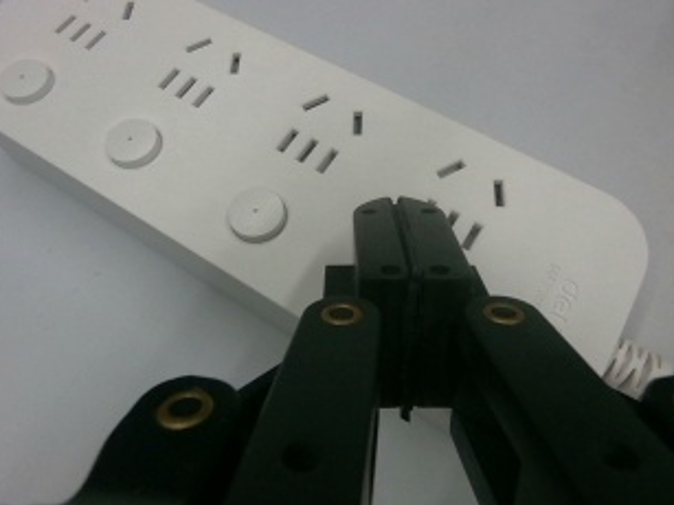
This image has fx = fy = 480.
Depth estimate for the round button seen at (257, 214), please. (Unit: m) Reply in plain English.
Relative to the camera, the round button seen at (257, 214) sits at a depth of 0.119 meters.
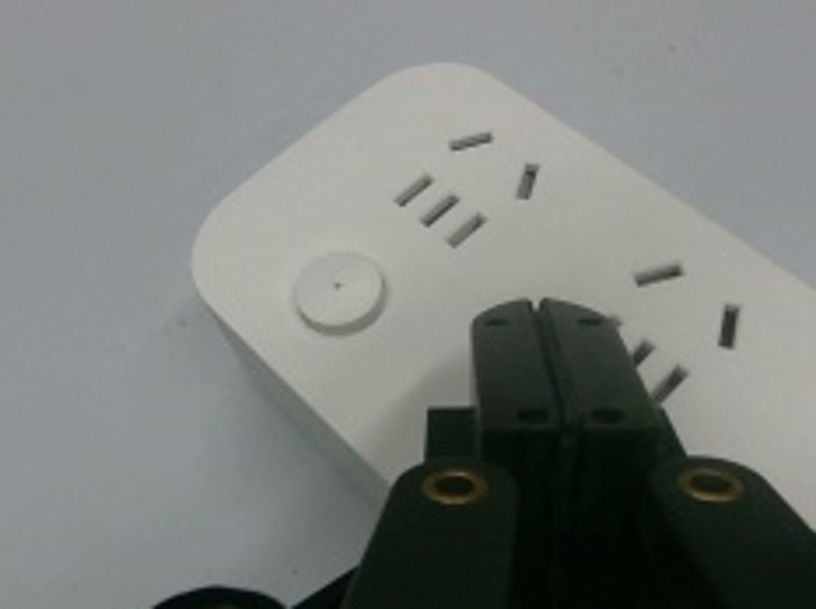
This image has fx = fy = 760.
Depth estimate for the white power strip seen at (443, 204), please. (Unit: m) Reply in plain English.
Relative to the camera, the white power strip seen at (443, 204) sits at a depth of 0.130 meters.
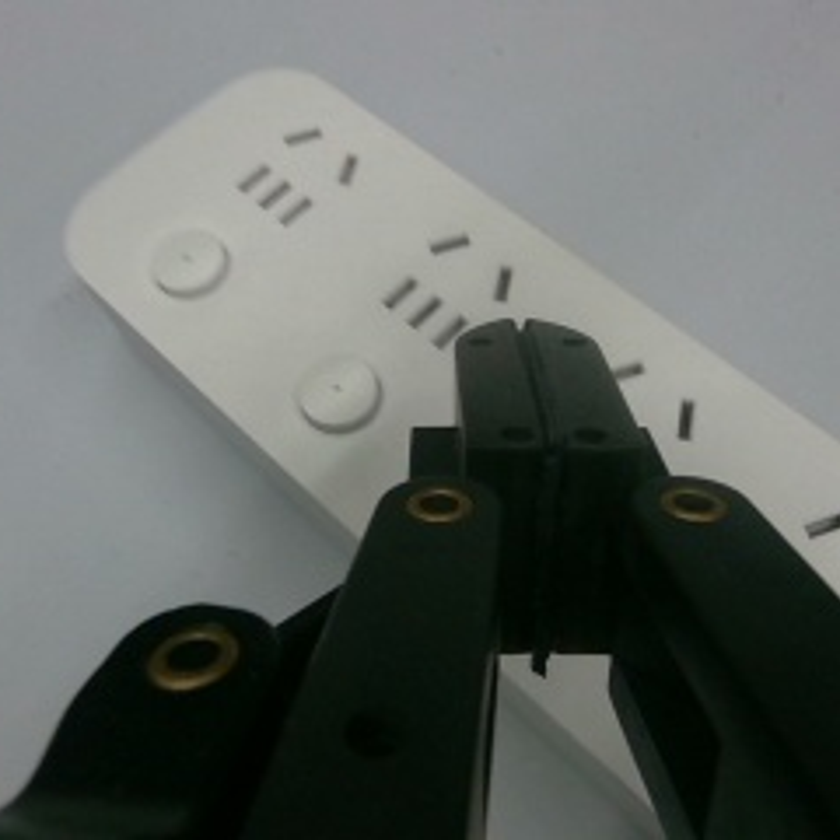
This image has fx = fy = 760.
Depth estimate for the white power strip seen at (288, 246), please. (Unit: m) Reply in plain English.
Relative to the camera, the white power strip seen at (288, 246) sits at a depth of 0.149 meters.
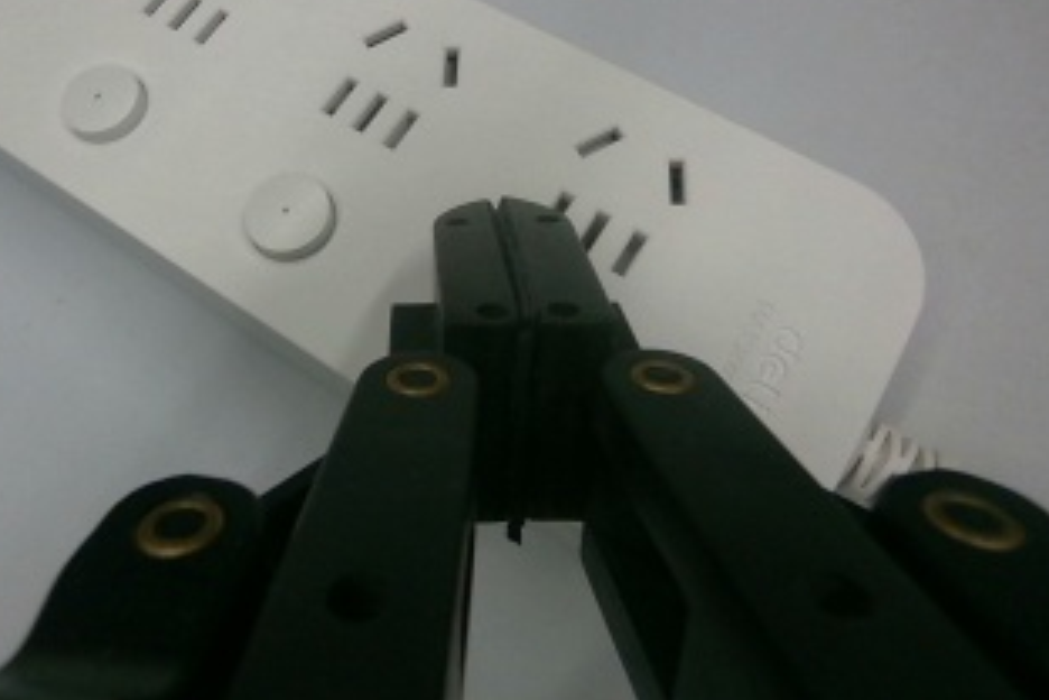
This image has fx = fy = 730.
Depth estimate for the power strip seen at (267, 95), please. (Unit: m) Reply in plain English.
Relative to the camera, the power strip seen at (267, 95) sits at a depth of 0.125 meters.
